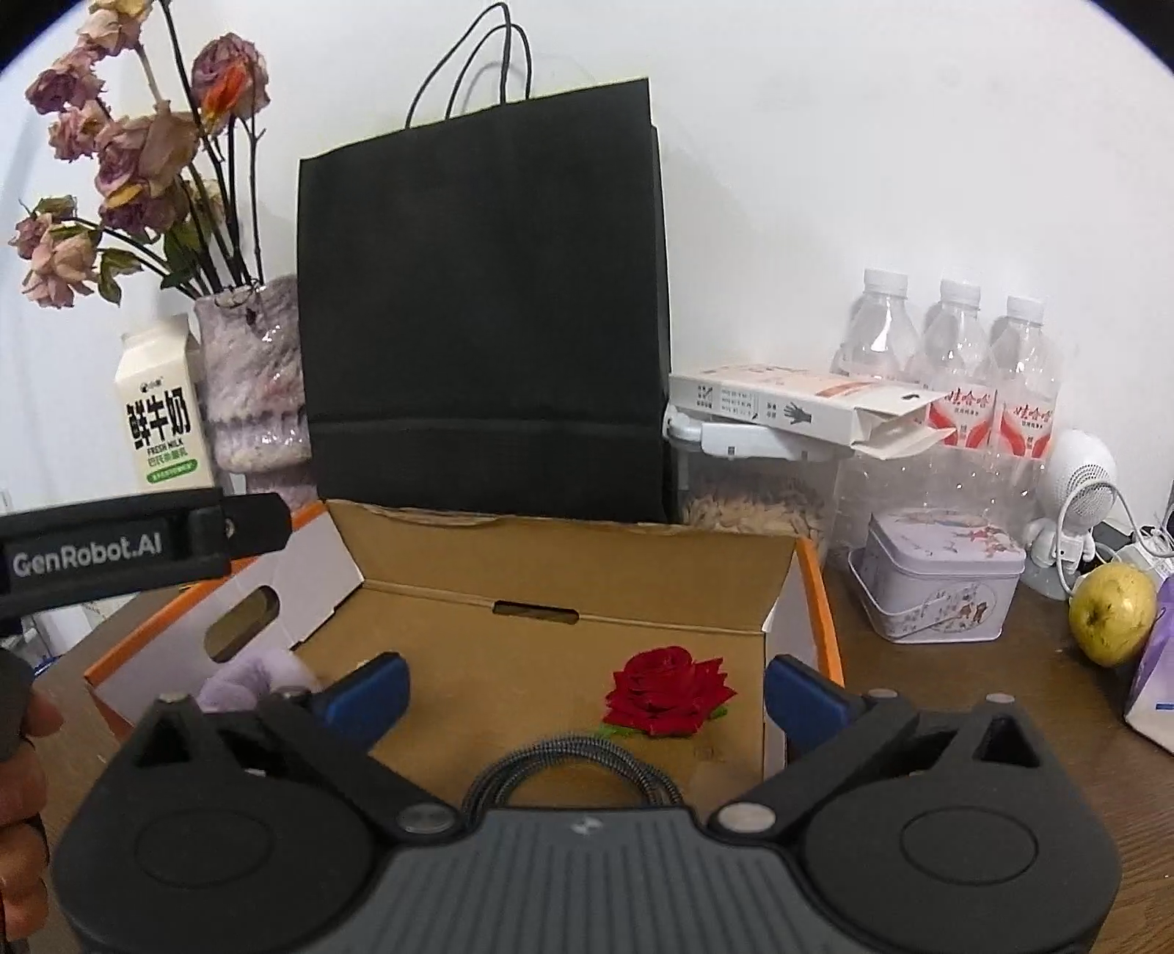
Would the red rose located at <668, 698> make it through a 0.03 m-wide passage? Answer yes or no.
no
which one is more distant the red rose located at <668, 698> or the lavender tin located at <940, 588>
The lavender tin sits farther back.
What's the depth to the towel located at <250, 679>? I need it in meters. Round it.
The depth is 0.22 m.
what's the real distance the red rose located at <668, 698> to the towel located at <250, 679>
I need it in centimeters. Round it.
They're about 20 cm apart.
